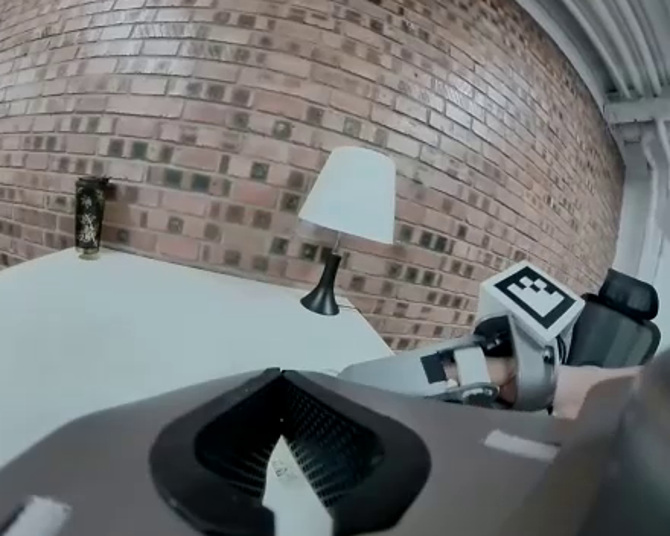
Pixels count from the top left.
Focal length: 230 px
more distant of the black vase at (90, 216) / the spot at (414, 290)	the spot at (414, 290)
